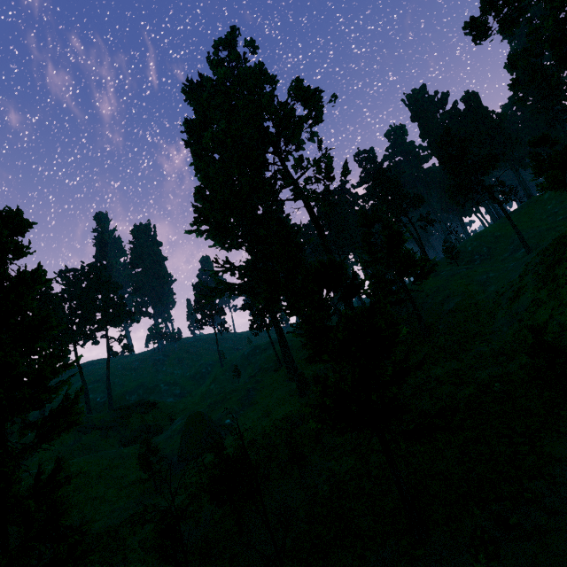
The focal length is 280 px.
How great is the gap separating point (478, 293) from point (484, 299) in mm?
2138

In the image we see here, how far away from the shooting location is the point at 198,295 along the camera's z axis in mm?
48875

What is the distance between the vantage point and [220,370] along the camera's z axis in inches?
2864

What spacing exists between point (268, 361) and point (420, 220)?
4354cm

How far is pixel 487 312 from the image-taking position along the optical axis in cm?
2933

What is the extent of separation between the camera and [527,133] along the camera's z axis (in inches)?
2916

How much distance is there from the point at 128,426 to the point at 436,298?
59.5 m

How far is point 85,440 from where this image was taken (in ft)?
158

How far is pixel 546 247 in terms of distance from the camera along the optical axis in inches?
1089

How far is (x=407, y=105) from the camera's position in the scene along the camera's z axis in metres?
75.1

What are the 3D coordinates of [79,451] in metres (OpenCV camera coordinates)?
(-32.77, 26.94, 45.50)

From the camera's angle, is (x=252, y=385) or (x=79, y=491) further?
(x=252, y=385)

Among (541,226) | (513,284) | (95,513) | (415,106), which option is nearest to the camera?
(513,284)

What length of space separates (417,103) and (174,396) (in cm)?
9856

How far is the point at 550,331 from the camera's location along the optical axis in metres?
18.7

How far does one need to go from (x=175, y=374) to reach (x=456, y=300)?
235ft

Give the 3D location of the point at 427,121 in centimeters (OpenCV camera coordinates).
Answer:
(3767, -4231, 7419)

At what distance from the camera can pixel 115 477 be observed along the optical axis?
37.2m

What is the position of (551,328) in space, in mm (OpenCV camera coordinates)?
(17710, 2957, 18734)

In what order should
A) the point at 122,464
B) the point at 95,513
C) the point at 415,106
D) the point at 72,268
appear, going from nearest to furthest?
1. the point at 95,513
2. the point at 122,464
3. the point at 72,268
4. the point at 415,106

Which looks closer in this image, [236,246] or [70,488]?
[70,488]

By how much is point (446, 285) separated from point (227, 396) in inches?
1532

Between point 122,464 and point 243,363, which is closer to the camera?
point 122,464
